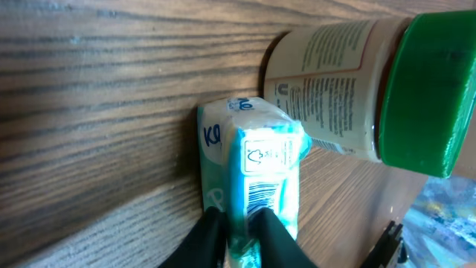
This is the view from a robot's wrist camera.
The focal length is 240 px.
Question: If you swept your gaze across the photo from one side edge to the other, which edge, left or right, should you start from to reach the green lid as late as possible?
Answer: left

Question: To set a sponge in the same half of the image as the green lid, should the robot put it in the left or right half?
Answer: right

